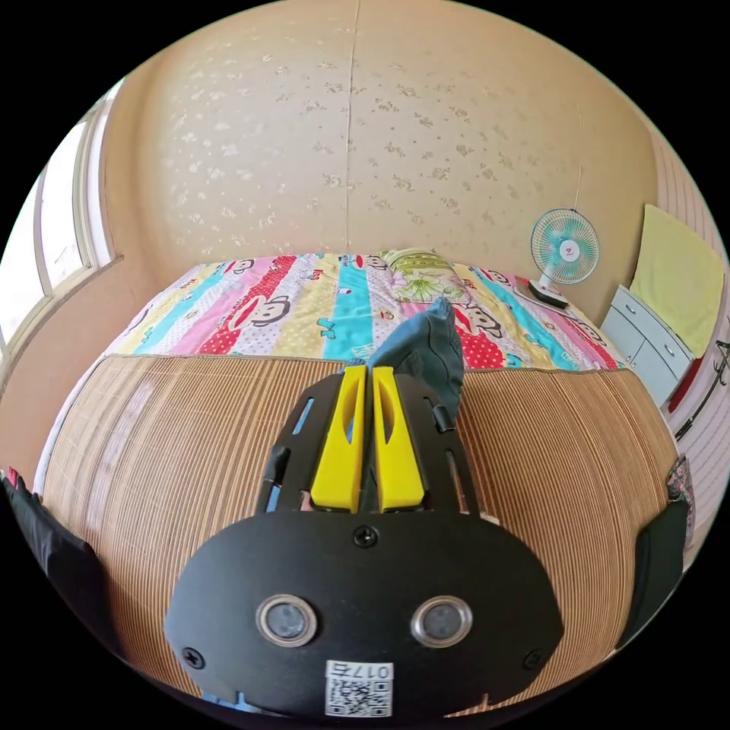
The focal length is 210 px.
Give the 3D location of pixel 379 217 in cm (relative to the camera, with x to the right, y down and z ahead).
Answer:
(8.4, -80.3, 91.5)

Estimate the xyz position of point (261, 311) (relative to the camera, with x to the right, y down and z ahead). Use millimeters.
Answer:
(-331, -205, 630)

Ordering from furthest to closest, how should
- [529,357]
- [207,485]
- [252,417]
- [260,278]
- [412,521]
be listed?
[260,278], [529,357], [252,417], [207,485], [412,521]

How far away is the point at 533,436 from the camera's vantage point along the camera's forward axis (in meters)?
0.36

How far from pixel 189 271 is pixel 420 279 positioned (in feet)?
4.31

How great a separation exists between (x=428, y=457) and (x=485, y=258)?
1.39 m

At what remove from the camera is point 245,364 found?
45.9 cm

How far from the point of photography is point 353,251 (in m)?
1.04

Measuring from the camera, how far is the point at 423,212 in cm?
88.6

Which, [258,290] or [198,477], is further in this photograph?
[258,290]

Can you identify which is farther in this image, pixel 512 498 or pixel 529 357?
pixel 529 357

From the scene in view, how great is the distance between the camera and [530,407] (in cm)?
41.6

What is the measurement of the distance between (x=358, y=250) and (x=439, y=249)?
0.45 meters

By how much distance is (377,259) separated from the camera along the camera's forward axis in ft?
3.31

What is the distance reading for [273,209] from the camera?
86.1cm

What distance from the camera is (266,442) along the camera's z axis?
33.6 cm

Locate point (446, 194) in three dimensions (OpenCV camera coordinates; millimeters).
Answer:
(424, -913, 802)

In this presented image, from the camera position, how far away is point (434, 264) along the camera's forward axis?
85.7 centimetres

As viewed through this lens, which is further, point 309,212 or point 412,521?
point 309,212

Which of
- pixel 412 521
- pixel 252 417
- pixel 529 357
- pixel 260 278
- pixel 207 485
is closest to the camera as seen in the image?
pixel 412 521

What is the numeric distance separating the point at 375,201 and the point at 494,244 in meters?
0.72

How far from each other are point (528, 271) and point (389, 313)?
1.17 metres

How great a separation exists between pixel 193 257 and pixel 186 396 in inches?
47.06
